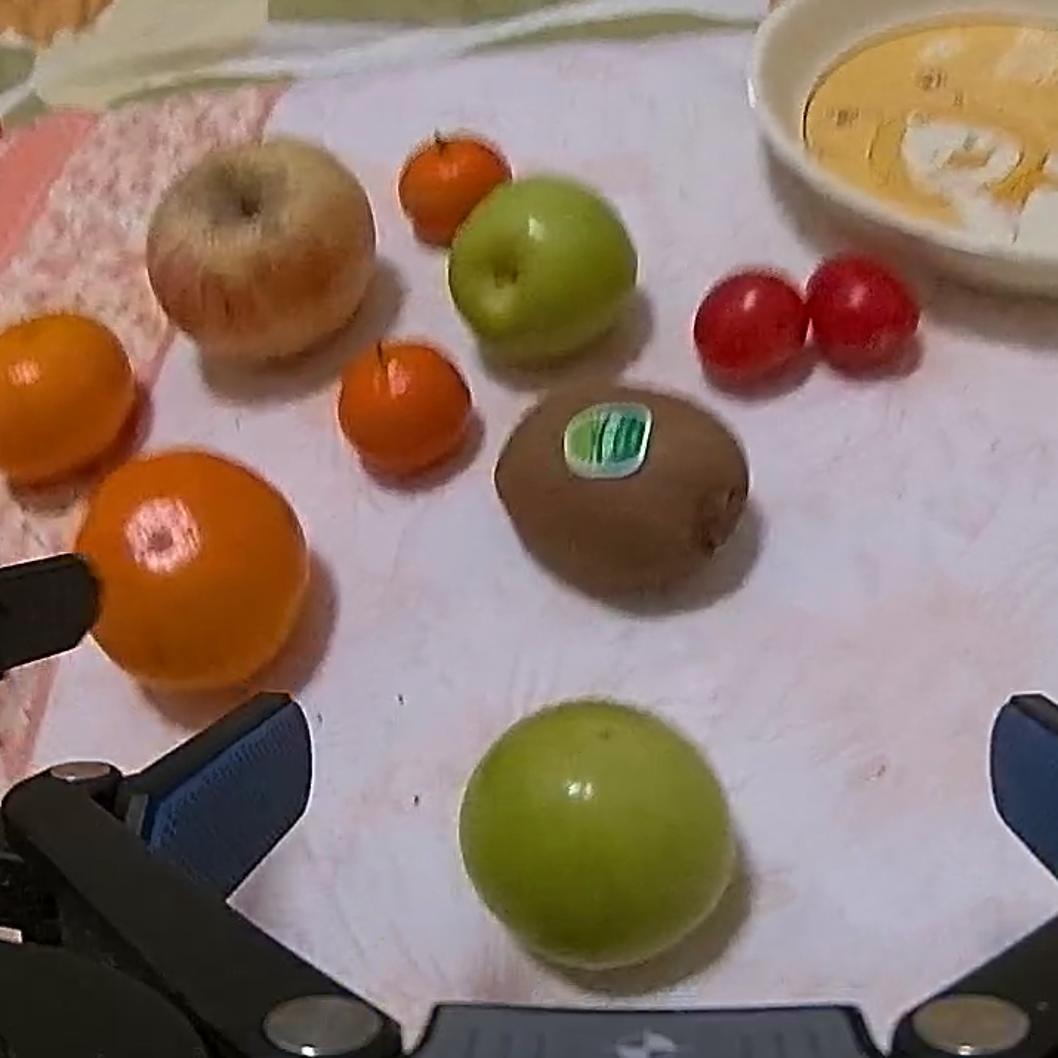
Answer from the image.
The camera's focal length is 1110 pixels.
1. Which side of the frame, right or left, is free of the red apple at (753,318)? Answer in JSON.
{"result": "left"}
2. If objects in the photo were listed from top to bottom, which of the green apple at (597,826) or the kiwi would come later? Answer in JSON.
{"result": "the green apple"}
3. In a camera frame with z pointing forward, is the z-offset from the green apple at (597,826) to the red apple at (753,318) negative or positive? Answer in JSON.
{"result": "positive"}
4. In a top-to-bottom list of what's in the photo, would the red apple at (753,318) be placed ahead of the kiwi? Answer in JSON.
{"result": "yes"}
